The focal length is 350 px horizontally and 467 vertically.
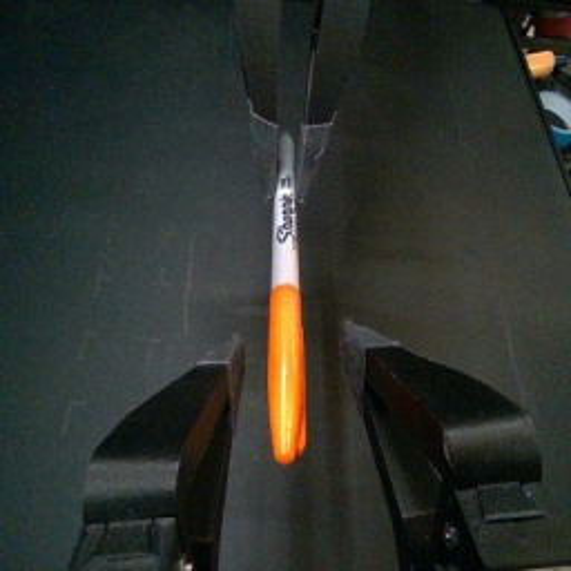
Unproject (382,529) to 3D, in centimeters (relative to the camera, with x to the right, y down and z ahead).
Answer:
(6.8, 12.5, 24.1)

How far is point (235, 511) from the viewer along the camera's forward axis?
0.783ft

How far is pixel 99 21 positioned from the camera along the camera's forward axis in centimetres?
40.7

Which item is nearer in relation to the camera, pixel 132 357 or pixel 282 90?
pixel 132 357

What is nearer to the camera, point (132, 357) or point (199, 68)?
point (132, 357)

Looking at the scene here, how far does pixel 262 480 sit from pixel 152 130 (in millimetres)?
273

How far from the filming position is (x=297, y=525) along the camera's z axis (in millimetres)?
239

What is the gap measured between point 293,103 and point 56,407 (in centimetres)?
30.9

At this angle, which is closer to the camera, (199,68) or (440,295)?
(440,295)

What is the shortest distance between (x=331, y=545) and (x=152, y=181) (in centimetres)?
27.6

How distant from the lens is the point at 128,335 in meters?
0.28

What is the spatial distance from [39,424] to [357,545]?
234 mm

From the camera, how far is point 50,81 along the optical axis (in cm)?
36.7

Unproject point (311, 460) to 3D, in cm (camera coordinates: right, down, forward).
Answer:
(1.9, 9.3, 25.4)

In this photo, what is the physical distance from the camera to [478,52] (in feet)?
1.45

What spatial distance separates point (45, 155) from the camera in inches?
13.10

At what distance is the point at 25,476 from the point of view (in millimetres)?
236

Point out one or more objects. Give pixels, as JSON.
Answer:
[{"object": "orange cap", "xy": [284, 369]}]
